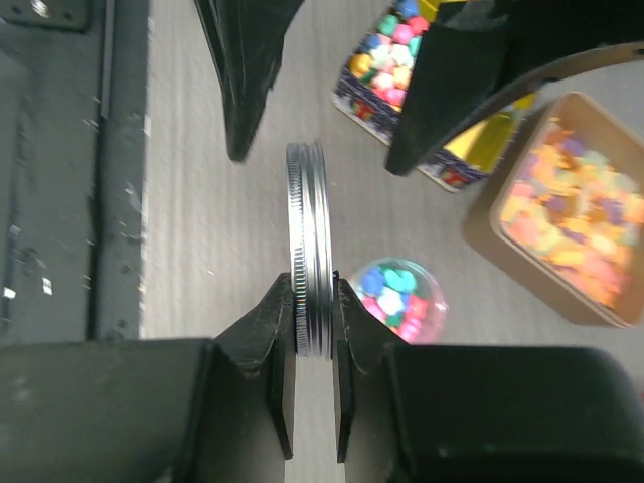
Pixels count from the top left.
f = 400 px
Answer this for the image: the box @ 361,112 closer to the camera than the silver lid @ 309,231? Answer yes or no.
No
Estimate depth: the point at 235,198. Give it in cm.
Approximately 36.6 centimeters.
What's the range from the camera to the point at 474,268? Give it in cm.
The depth is 40.6 centimeters.
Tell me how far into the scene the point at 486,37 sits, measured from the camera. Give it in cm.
The camera is 13.7 centimeters from the point at 486,37.
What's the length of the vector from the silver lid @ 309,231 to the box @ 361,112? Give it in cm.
About 29.2 centimeters, straight-line.
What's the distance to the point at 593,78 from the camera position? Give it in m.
Its depth is about 0.477 meters.
